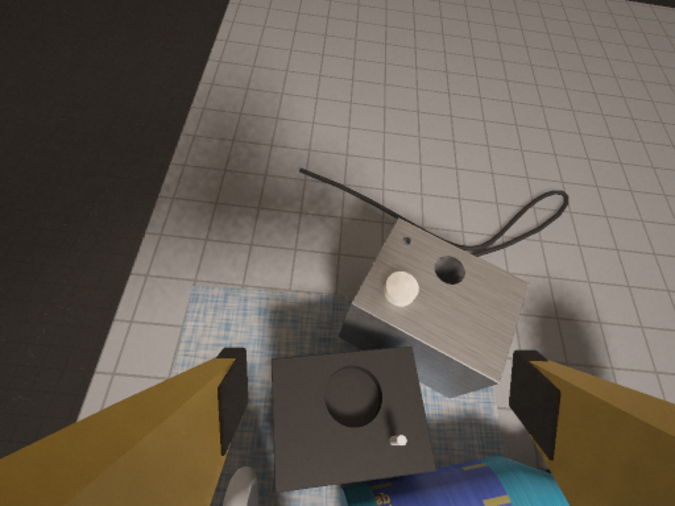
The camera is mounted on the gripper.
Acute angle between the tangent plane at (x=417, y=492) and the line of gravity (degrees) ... 41
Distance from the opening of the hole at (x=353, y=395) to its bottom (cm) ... 0.9
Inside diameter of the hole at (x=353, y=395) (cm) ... 3.0
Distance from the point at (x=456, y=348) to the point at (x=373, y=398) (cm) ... 5.4
